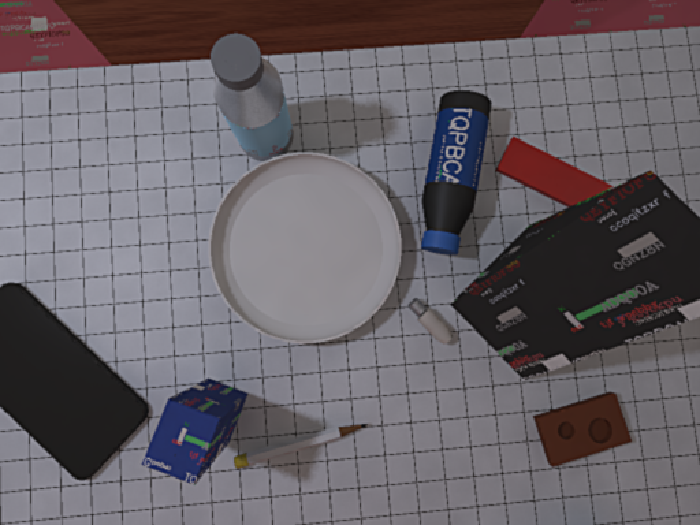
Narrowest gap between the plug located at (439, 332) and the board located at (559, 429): 9 centimetres
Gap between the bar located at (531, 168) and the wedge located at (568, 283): 3 centimetres
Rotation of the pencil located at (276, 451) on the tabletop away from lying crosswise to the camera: 15 degrees
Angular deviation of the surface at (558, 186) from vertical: 90 degrees
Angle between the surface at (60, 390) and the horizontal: 0 degrees
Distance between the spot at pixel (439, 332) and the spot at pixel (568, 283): 11 centimetres
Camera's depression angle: 84 degrees
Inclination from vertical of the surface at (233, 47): 90 degrees
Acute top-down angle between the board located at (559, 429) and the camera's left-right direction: 16 degrees
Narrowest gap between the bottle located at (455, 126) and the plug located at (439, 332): 4 centimetres
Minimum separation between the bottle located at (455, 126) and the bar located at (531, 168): 2 centimetres
